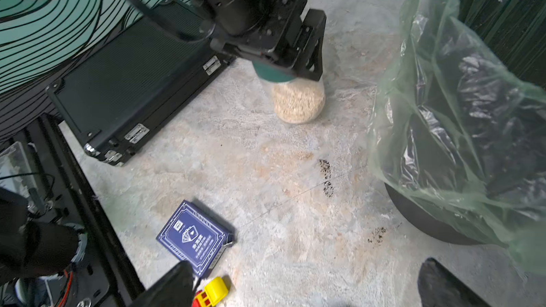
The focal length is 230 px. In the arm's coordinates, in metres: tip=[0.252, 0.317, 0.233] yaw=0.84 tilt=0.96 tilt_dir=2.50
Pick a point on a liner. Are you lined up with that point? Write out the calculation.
Liner: at (464, 98)
Going straight down, the gripper lands at: (323, 273)
Error right in the image ≈ 0.080 m
Error up in the image ≈ 0.071 m
Image right, in the arm's axes = (cos(yaw), sin(yaw)) = (cos(0.84), sin(0.84)) = (0.667, 0.745)
Image up, in the arm's axes = (-sin(yaw), cos(yaw)) = (-0.745, 0.667)
Move = error right · image right + error up · image up = 0.080 · (0.667, 0.745) + 0.071 · (-0.745, 0.667) = (0.000, 0.107) m
Goal = tip + move = (0.252, 0.317) + (0.000, 0.107) = (0.252, 0.424) m
Distance to move = √(0.000² + 0.107²) = 0.107 m
Lined up (within 0.02 m)? 0.107 ≥ 0.02, so no
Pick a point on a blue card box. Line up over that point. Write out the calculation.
Blue card box: at (195, 239)
Going straight down, the gripper lands at: (323, 273)
Error right in the image ≈ -0.171 m
Error up in the image ≈ 0.035 m
Image right, in the arm's axes = (cos(yaw), sin(yaw)) = (cos(0.84), sin(0.84)) = (0.667, 0.745)
Image up, in the arm's axes = (-sin(yaw), cos(yaw)) = (-0.745, 0.667)
Move = error right · image right + error up · image up = -0.171 · (0.667, 0.745) + 0.035 · (-0.745, 0.667) = (-0.140, -0.104) m
Goal = tip + move = (0.252, 0.317) + (-0.140, -0.104) = (0.112, 0.213) m
Distance to move = √((-0.140)² + (-0.104)²) = 0.174 m
Lined up before the move (within 0.02 m)? 0.174 ≥ 0.02, so no
